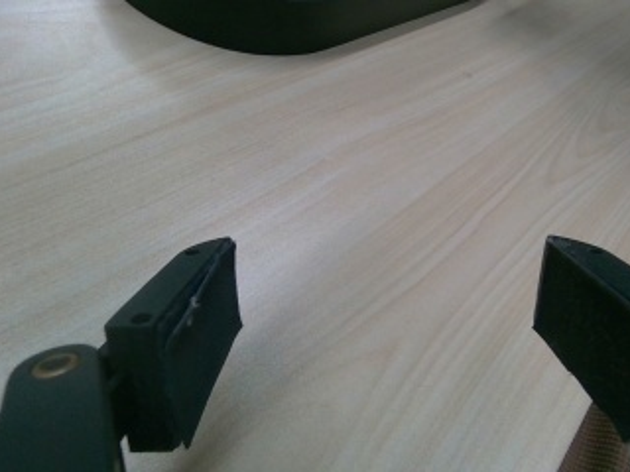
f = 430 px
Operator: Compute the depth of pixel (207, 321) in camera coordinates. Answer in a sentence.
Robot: Along the camera's viewing axis, pixel (207, 321) is 8.2 centimetres out.
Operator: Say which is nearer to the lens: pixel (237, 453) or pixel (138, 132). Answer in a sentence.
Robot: Weighing pixel (237, 453) against pixel (138, 132) for camera distance, the nearer is pixel (237, 453).
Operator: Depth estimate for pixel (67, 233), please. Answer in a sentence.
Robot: From the viewpoint of this photo, pixel (67, 233) is 14.3 centimetres away.
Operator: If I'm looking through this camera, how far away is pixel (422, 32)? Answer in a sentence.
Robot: The scene depth at pixel (422, 32) is 26.2 centimetres.
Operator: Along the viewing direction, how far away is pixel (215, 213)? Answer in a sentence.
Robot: The depth of pixel (215, 213) is 16.1 centimetres.
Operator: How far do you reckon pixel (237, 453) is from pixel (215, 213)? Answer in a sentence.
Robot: The vector from pixel (237, 453) to pixel (215, 213) has a length of 8.1 centimetres.
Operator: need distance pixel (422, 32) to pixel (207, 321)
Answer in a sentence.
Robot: Pixel (207, 321) lies at a distance from pixel (422, 32) of about 24.6 centimetres.
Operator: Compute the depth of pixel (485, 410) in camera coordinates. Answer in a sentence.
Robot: By my estimate, pixel (485, 410) is 15.0 centimetres from the camera.
